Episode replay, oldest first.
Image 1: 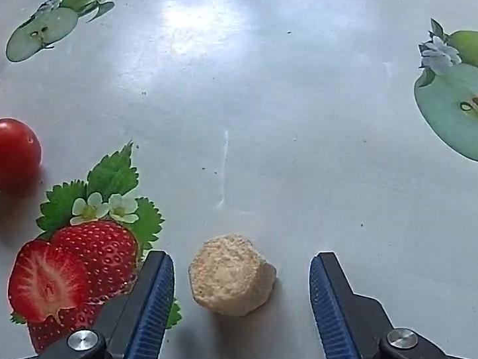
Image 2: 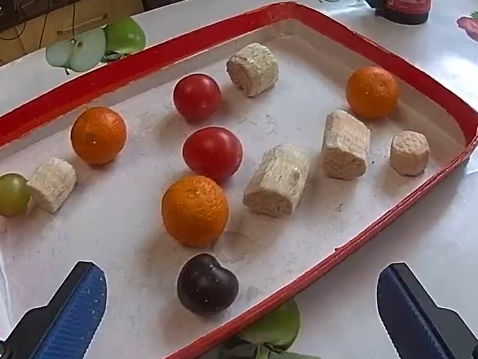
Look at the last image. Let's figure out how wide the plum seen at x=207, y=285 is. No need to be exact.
Around 3 cm.

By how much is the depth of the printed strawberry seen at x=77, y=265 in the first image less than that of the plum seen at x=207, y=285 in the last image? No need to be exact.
3 cm.

